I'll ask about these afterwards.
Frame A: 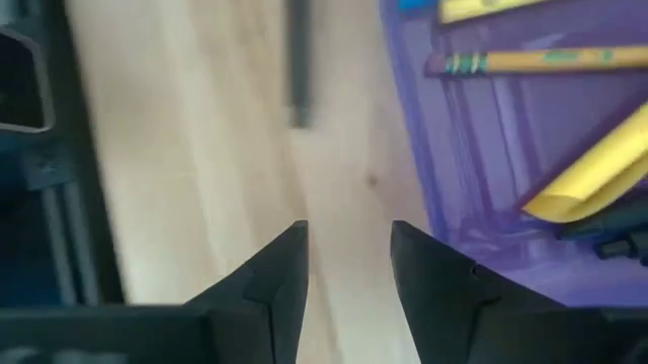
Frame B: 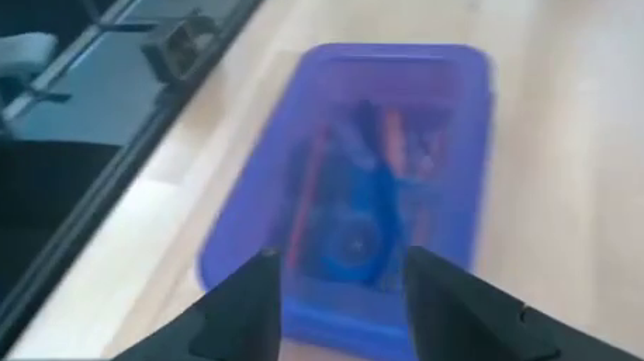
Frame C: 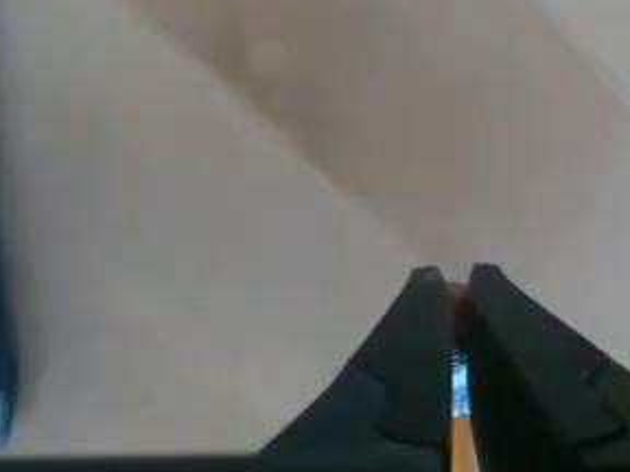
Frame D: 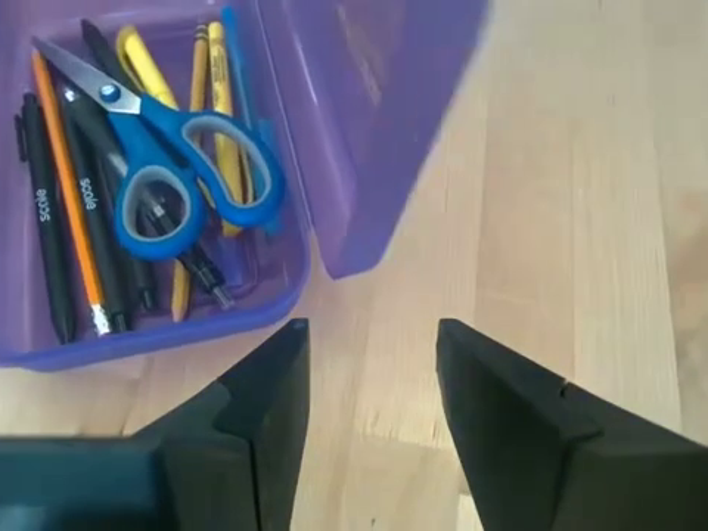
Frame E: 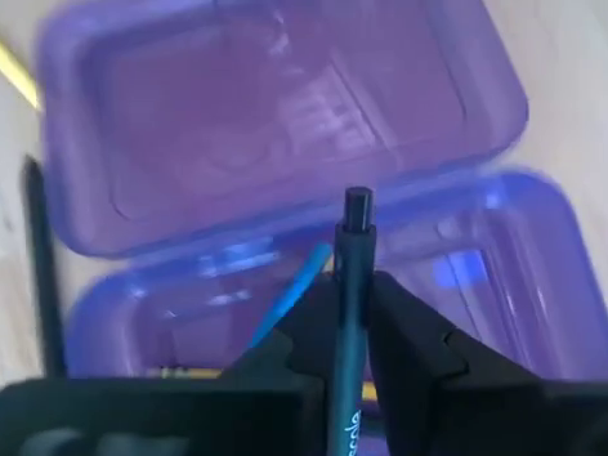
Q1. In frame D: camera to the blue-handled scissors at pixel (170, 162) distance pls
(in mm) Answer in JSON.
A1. {"answer_mm": 194}

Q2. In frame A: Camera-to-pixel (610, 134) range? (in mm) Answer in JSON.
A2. {"answer_mm": 106}

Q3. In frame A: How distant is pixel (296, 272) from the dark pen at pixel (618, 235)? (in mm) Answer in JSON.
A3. {"answer_mm": 112}

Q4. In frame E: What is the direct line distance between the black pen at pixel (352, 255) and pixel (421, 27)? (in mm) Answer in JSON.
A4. {"answer_mm": 173}

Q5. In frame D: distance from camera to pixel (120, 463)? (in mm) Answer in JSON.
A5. {"answer_mm": 32}

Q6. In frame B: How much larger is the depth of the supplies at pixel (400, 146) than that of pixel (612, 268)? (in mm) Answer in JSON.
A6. {"answer_mm": 74}

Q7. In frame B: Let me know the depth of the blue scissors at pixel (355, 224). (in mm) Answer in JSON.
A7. {"answer_mm": 290}

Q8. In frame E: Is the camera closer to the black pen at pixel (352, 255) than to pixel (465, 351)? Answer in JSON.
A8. {"answer": false}

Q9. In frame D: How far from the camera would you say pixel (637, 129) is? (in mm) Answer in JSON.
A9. {"answer_mm": 276}

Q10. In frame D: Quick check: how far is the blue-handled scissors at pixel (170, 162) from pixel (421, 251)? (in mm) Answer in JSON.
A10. {"answer_mm": 122}

